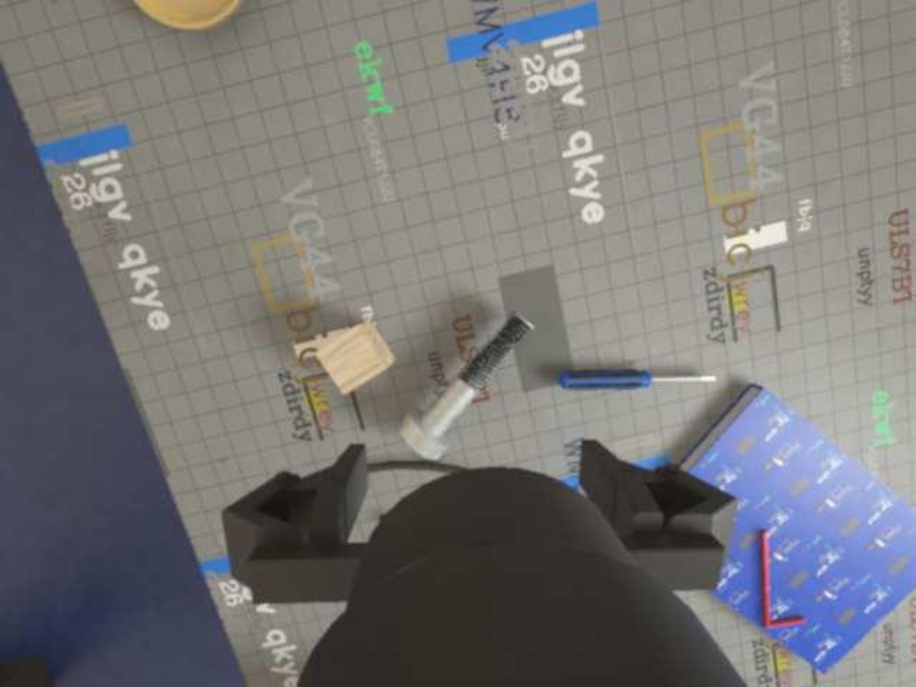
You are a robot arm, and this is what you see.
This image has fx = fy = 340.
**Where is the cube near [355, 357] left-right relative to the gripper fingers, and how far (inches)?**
Left 3 inches.

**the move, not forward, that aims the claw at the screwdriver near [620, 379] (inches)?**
Right 4 inches, then up 0 inches.

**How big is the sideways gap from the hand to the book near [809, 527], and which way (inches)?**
Right 11 inches.

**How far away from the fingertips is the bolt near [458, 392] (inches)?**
Approximately 4 inches.

